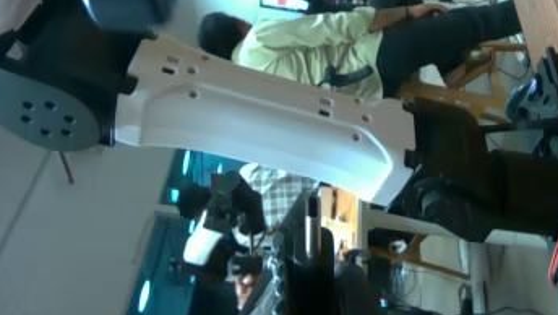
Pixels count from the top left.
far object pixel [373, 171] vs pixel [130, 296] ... pixel [130, 296]
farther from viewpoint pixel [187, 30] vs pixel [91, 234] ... pixel [91, 234]
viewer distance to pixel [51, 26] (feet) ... 1.1
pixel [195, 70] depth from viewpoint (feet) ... 1.1
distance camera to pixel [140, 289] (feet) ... 15.0
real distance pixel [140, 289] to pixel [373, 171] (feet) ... 14.8
